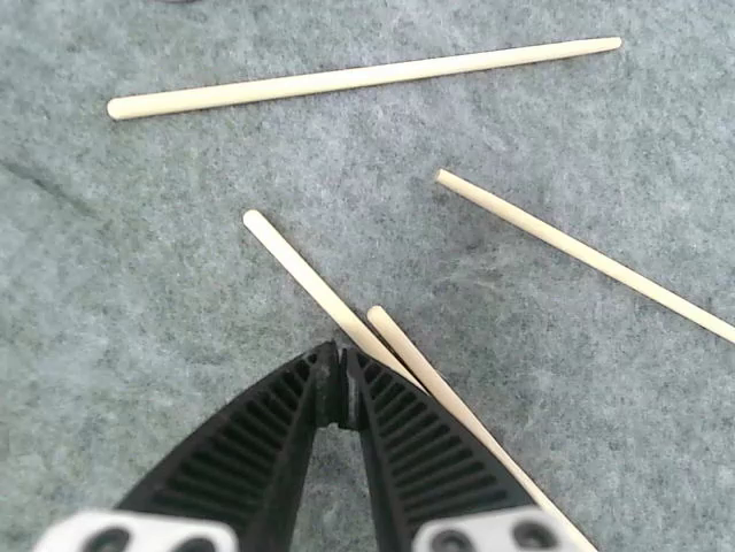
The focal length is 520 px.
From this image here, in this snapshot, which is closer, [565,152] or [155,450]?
[155,450]

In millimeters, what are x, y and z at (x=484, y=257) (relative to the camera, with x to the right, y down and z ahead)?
(36, -7, 179)

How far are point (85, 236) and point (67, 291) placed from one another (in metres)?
0.01

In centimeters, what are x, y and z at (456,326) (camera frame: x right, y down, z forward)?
(2.5, 1.6, 17.0)

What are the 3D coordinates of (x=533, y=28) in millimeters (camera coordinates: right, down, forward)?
(61, -99, 207)

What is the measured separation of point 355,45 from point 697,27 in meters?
0.17

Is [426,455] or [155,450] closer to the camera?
[426,455]

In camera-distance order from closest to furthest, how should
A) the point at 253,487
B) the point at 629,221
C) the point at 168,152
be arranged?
the point at 253,487 < the point at 168,152 < the point at 629,221

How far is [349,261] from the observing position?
16.3cm

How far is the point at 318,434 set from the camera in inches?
5.76

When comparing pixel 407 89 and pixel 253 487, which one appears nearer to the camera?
pixel 253 487

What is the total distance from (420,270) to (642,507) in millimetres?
114

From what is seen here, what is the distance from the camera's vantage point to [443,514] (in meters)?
0.08

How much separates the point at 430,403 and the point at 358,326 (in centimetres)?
5.2

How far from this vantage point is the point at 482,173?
18.6cm

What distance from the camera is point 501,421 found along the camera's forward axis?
169mm

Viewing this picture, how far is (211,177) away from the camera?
0.501ft

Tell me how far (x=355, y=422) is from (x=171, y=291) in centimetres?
6.4

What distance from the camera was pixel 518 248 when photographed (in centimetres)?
18.4

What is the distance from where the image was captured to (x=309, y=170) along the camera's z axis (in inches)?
6.46

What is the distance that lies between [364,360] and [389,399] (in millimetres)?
17

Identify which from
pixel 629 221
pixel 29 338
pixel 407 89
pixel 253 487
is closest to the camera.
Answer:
pixel 253 487

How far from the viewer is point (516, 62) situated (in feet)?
0.65
